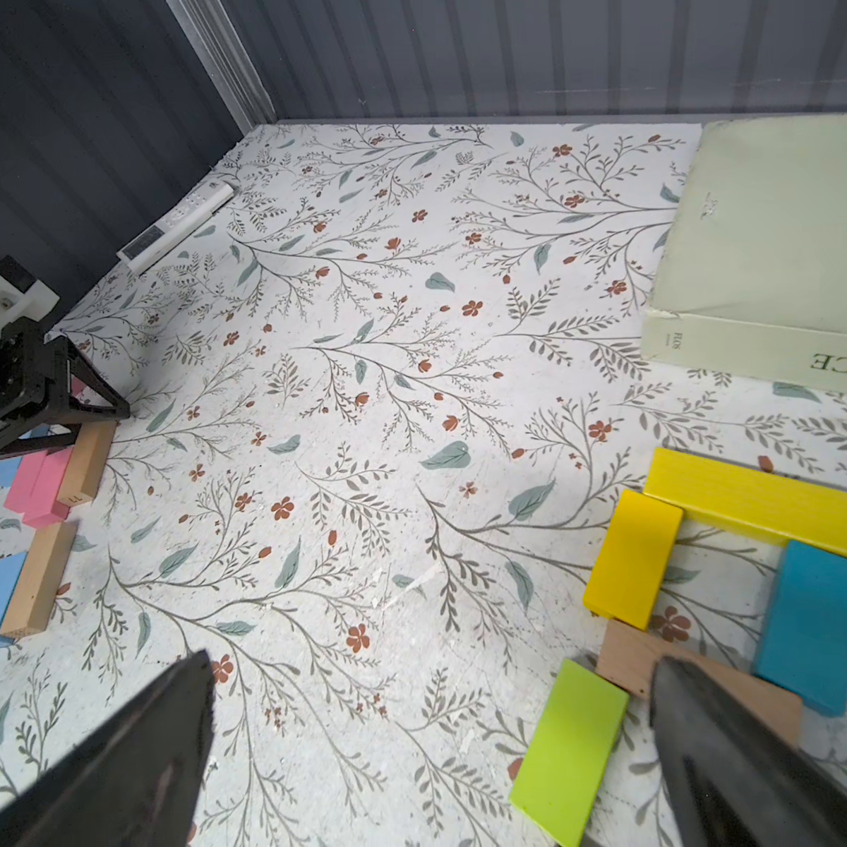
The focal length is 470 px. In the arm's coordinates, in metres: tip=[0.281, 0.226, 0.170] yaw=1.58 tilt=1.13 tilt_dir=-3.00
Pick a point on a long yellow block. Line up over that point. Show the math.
Long yellow block: at (757, 505)
Where the gripper would land: (530, 750)
Offset right in the image ≈ 0.120 m
Offset up in the image ≈ 0.092 m
Image right, in the arm's axes = (cos(yaw), sin(yaw)) = (cos(1.58), sin(1.58)) = (-0.009, 1.000)
Image up, in the arm's axes = (-sin(yaw), cos(yaw)) = (-1.000, -0.009)
Move = offset right × image right + offset up × image up = 0.120 × (-0.009, 1.000) + 0.092 × (-1.000, -0.009) = (-0.093, 0.119) m
Target = tip + move = (0.281, 0.226) + (-0.093, 0.119) = (0.188, 0.345) m
Length of the move = √((-0.093)² + 0.119²) = 0.151 m
Lined up before moving (within 0.02 m)? 0.151 ≥ 0.02, so no
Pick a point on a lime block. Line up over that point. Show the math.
Lime block: at (572, 748)
Where the gripper would land: (530, 750)
Offset right in the image ≈ 0.017 m
Offset up in the image ≈ 0.001 m
Image right, in the arm's axes = (cos(yaw), sin(yaw)) = (cos(1.58), sin(1.58)) = (-0.009, 1.000)
Image up, in the arm's axes = (-sin(yaw), cos(yaw)) = (-1.000, -0.009)
Move = offset right × image right + offset up × image up = 0.017 × (-0.009, 1.000) + 0.001 × (-1.000, -0.009) = (-0.001, 0.017) m
Target = tip + move = (0.281, 0.226) + (-0.001, 0.017) = (0.280, 0.243) m
Length of the move = √((-0.001)² + 0.017²) = 0.017 m
Lined up before moving (within 0.02 m)? 0.017 < 0.02, so yes
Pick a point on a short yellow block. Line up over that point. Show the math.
Short yellow block: at (635, 557)
Where the gripper would land: (530, 750)
Offset right in the image ≈ 0.060 m
Offset up in the image ≈ 0.073 m
Image right, in the arm's axes = (cos(yaw), sin(yaw)) = (cos(1.58), sin(1.58)) = (-0.009, 1.000)
Image up, in the arm's axes = (-sin(yaw), cos(yaw)) = (-1.000, -0.009)
Move = offset right × image right + offset up × image up = 0.060 × (-0.009, 1.000) + 0.073 × (-1.000, -0.009) = (-0.074, 0.059) m
Target = tip + move = (0.281, 0.226) + (-0.074, 0.059) = (0.207, 0.285) m
Length of the move = √((-0.074)² + 0.059²) = 0.095 m
Lined up before moving (within 0.02 m)? 0.095 ≥ 0.02, so no
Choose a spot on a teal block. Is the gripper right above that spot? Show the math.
Teal block: at (814, 623)
Where the gripper would land: (530, 750)
Offset right in the image ≈ 0.123 m
Offset up in the image ≈ 0.041 m
Image right, in the arm's axes = (cos(yaw), sin(yaw)) = (cos(1.58), sin(1.58)) = (-0.009, 1.000)
Image up, in the arm's axes = (-sin(yaw), cos(yaw)) = (-1.000, -0.009)
Move = offset right × image right + offset up × image up = 0.123 × (-0.009, 1.000) + 0.041 × (-1.000, -0.009) = (-0.042, 0.123) m
Target = tip + move = (0.281, 0.226) + (-0.042, 0.123) = (0.239, 0.349) m
Length of the move = √((-0.042)² + 0.123²) = 0.130 m
Lined up (within 0.02 m)? 0.130 ≥ 0.02, so no
